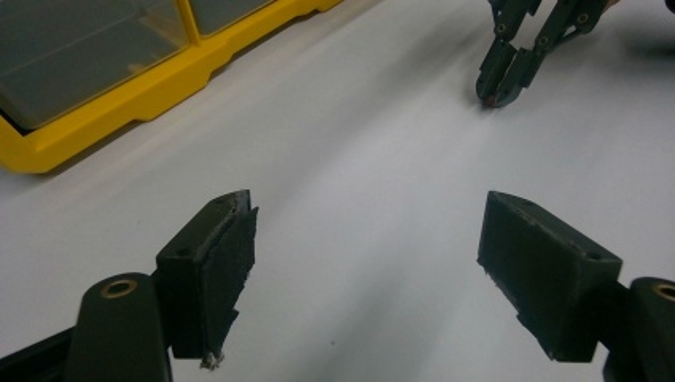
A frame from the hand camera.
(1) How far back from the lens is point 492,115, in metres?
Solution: About 0.254 metres from the camera.
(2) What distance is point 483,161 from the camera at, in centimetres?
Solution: 22.9 centimetres.
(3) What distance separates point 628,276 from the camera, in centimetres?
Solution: That's 18.6 centimetres.
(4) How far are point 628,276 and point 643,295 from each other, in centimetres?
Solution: It's about 16.2 centimetres.
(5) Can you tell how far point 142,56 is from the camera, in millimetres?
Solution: About 228 millimetres from the camera.
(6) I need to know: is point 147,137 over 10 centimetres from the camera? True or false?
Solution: True.
